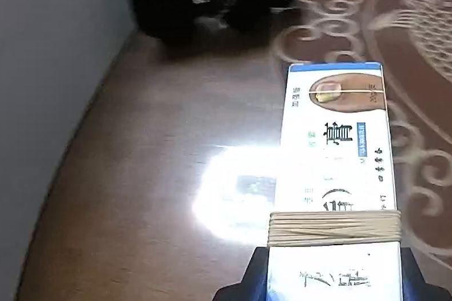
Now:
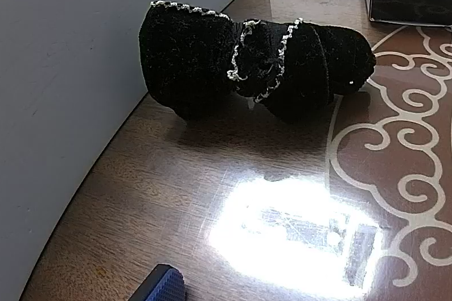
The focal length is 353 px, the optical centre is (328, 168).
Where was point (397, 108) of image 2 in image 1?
[324, 13]
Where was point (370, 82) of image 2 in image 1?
[302, 0]
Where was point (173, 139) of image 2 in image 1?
[157, 60]
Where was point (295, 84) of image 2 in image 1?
[245, 1]
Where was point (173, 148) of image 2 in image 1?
[158, 65]
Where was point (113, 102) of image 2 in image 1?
[107, 42]
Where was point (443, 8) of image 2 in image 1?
out of view
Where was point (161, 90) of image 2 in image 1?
[147, 22]
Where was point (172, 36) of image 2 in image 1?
out of view
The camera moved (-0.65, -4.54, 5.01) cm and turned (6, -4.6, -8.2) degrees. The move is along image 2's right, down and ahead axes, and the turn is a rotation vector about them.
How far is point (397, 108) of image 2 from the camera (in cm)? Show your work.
In image 1: (324, 13)
Lens distortion: too large to triangulate
Estimated depth ≈ 16.7 cm
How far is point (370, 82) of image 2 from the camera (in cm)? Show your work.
In image 1: (302, 0)
Lens distortion: too large to triangulate
Estimated depth ≈ 17.8 cm
